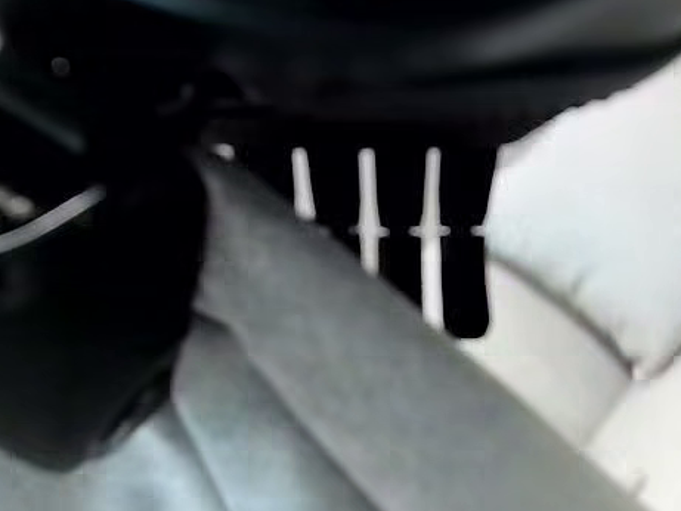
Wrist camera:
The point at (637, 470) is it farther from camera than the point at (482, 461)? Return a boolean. true
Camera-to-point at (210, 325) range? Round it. 9 centimeters
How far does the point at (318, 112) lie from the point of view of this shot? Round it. 7 centimeters
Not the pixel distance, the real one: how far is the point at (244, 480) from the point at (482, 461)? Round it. 4 centimeters
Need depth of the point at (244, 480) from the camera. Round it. 9 centimeters
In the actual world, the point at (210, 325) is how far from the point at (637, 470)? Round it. 52 centimeters
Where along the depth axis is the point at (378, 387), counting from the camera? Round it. 8 centimeters
